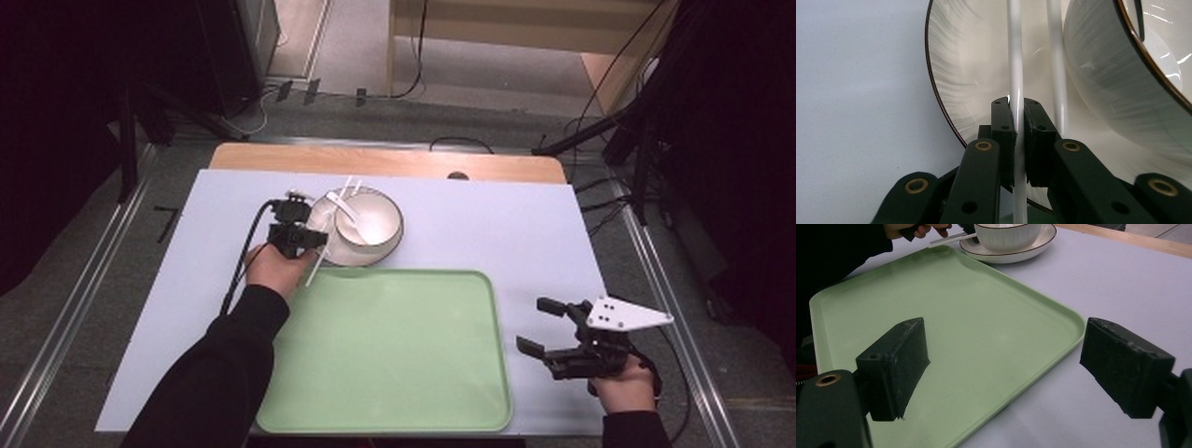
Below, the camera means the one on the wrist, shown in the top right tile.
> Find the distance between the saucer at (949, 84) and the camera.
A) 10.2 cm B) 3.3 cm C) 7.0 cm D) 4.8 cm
A)
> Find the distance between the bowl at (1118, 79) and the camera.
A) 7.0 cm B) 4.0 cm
A)
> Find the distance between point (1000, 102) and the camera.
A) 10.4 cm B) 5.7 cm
A)
